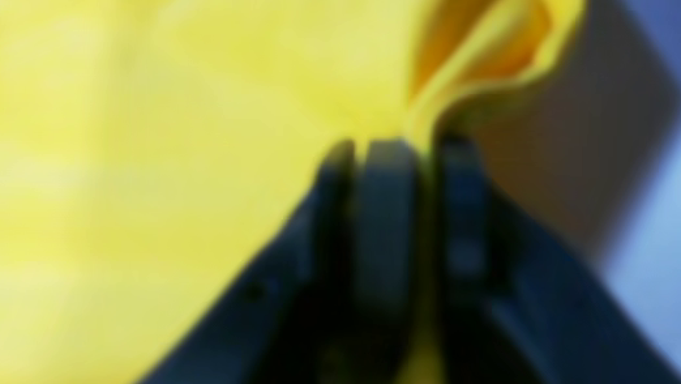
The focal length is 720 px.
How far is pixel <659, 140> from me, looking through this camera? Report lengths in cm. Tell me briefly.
I'd say 15.1 cm.
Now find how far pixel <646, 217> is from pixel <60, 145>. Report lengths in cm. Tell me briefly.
Estimated: 13.3 cm.
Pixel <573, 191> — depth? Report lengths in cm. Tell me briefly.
It's 15.5 cm away.
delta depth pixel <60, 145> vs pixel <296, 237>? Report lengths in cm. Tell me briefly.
My estimate is 8.0 cm.
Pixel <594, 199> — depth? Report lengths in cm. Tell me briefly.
Pixel <594, 199> sits about 15.4 cm away.
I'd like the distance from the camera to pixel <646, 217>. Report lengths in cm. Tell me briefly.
I'd estimate 15.0 cm.
